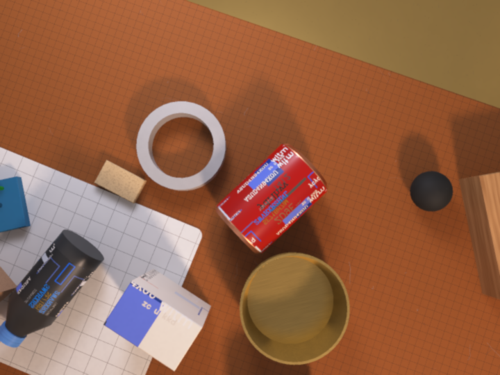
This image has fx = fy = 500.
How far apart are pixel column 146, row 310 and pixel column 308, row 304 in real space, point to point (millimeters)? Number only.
201
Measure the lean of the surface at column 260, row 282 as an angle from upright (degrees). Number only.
90
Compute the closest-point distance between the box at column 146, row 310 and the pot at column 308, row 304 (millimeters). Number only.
35
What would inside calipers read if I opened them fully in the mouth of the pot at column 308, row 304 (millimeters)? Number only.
112
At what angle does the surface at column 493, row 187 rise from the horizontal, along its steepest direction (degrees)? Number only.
0
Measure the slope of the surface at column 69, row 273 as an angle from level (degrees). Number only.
28
